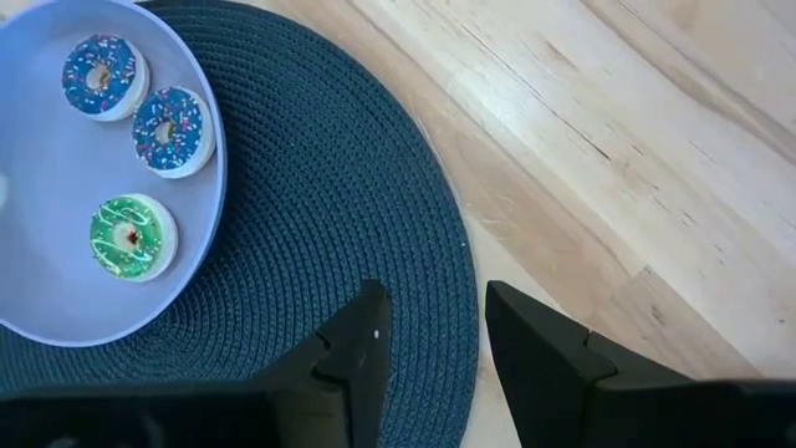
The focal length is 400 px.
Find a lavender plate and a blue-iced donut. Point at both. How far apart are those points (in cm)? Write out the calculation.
Lavender plate: at (70, 166), depth ≈ 24.5 cm
Blue-iced donut: at (106, 70), depth ≈ 22.5 cm
Offset across the image ≈ 6.3 cm
Depth offset = 24.5 − 22.5 = 2.0 cm
Straight-line distance = √(offset across the image² + depth offset²) = √(6.3² + 2.0²) = 6.6 cm
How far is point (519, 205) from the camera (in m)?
0.200
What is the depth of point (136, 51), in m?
0.228
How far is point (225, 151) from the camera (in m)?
0.208
